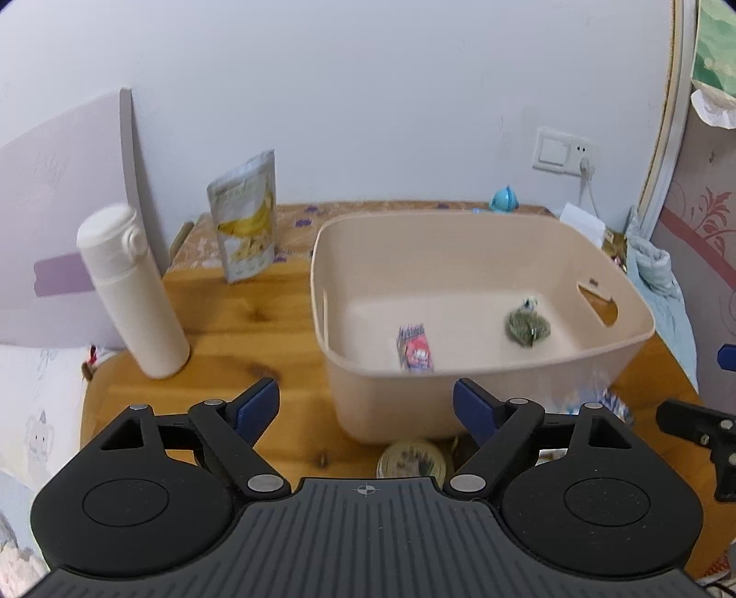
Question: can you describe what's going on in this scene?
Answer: a black gripper is reaching over a wooden table with a big pale bin on it, and a couple of small things are lying inside the bin. a white bottle and a stand-up pouch are to the left of the bin. behind it all is a plain pale wall with a switch and socket.

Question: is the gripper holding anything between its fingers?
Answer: no, nothing's gripped

Question: I'd like the distance from the camera to the round tin at (x=414, y=459). Give it in m. Format: JSON
Answer: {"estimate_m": 0.248}

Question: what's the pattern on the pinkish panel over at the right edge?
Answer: red swirly floral design

